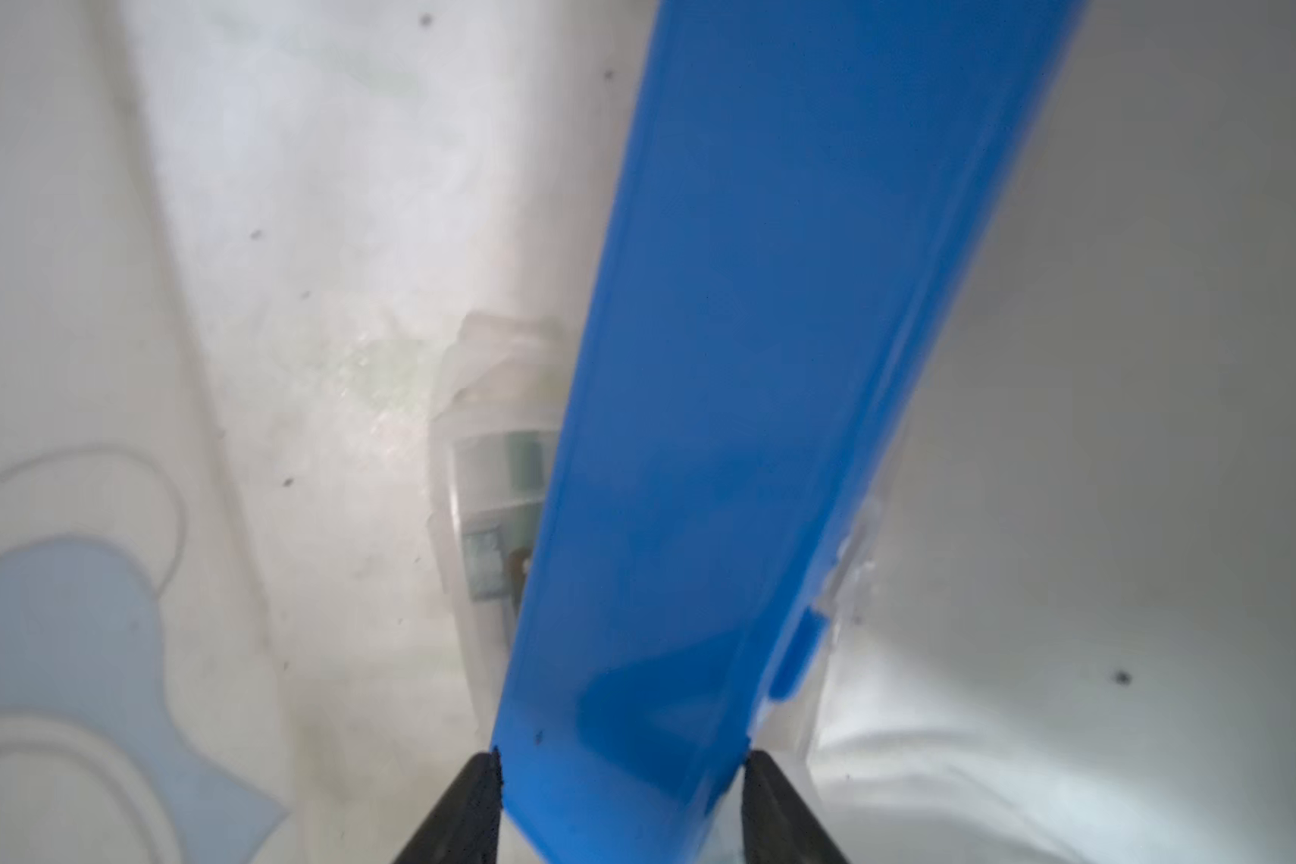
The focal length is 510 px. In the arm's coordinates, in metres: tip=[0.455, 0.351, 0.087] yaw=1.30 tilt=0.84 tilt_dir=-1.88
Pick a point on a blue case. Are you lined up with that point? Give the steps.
Blue case: pixel (709, 349)
Going straight down, the gripper lands at: (639, 748)
Offset right in the image ≈ -0.004 m
Offset up in the image ≈ 0.068 m
Image right, in the arm's axes = (cos(yaw), sin(yaw)) = (cos(1.30), sin(1.30)) = (0.267, 0.964)
Image up, in the arm's axes = (-sin(yaw), cos(yaw)) = (-0.964, 0.267)
Move = offset right × image right + offset up × image up = -0.004 × (0.267, 0.964) + 0.068 × (-0.964, 0.267) = (-0.067, 0.014) m
Target = tip + move = (0.455, 0.351) + (-0.067, 0.014) = (0.388, 0.365) m
Distance to move = √((-0.067)² + 0.014²) = 0.068 m
Lined up (within 0.02 m)? 0.068 ≥ 0.02, so no
